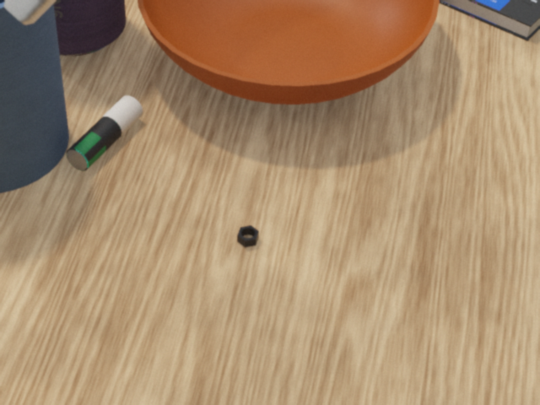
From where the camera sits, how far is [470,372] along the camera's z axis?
554mm

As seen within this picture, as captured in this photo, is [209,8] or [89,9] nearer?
[89,9]

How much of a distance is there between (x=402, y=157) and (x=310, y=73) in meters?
0.079

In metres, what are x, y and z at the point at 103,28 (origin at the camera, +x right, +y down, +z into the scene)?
(-0.094, -0.098, 0.694)

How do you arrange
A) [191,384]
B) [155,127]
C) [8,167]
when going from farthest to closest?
[155,127] > [8,167] > [191,384]

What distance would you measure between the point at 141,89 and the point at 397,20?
153 millimetres

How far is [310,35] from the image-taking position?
0.719 meters

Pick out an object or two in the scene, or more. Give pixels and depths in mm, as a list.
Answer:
- nut (248,232): 609 mm

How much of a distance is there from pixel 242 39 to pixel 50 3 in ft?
1.114

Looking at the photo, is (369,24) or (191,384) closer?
(191,384)

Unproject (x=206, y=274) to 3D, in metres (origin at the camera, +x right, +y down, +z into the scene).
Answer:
(-0.031, 0.035, 0.591)

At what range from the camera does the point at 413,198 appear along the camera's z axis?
63.1 centimetres

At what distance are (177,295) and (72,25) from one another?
0.613 ft

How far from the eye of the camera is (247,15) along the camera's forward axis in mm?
730

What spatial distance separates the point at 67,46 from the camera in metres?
0.693

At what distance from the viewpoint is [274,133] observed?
0.663 metres

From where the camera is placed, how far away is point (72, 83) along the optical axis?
0.688m

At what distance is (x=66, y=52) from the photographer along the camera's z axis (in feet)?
2.284
